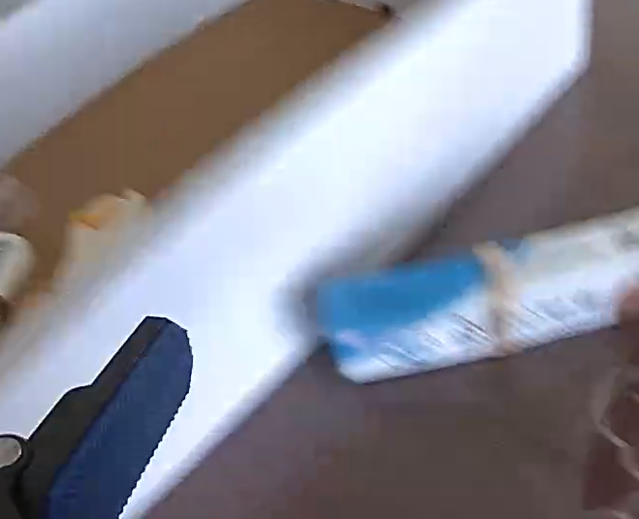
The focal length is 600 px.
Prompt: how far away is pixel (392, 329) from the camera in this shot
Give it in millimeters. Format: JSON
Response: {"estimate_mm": 197}

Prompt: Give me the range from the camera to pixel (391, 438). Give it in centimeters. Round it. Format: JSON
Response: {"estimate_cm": 22}

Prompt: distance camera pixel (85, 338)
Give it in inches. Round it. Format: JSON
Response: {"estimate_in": 7}

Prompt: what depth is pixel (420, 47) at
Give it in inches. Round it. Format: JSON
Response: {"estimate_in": 8}

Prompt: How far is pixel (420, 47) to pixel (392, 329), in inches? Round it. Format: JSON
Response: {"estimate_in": 4}

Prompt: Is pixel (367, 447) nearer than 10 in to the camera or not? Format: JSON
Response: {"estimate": true}

